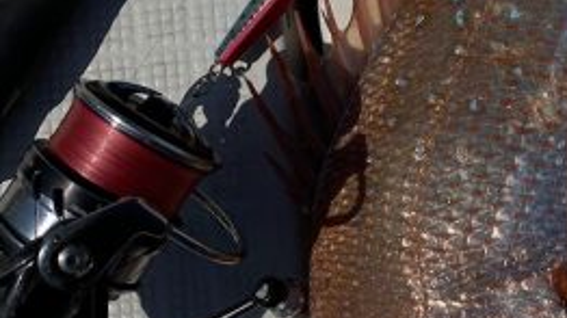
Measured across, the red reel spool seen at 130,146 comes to 45 millimeters.
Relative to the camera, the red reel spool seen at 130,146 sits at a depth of 539 millimeters.
